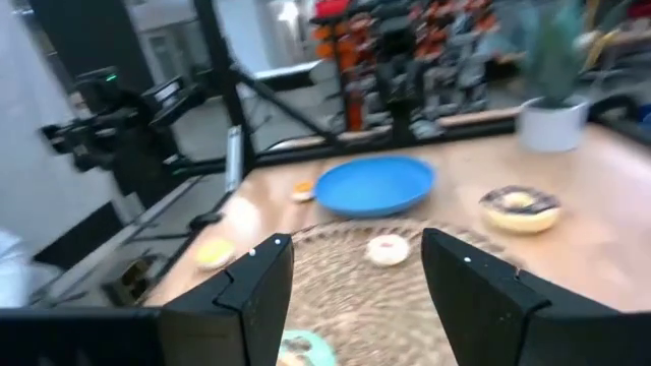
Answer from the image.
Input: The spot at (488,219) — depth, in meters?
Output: About 0.41 metres from the camera.
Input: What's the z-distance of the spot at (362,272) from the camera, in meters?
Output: Approximately 0.37 metres.
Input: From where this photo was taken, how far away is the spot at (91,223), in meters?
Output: Maybe 2.34 metres.
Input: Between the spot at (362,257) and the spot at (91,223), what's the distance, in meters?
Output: It comes to 2.62 metres.
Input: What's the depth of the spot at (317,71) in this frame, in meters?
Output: It's roughly 2.58 metres from the lens.
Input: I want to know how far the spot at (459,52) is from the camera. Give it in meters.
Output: 2.03 metres or so.
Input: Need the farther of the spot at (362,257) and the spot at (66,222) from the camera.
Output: The more distant is the spot at (66,222).
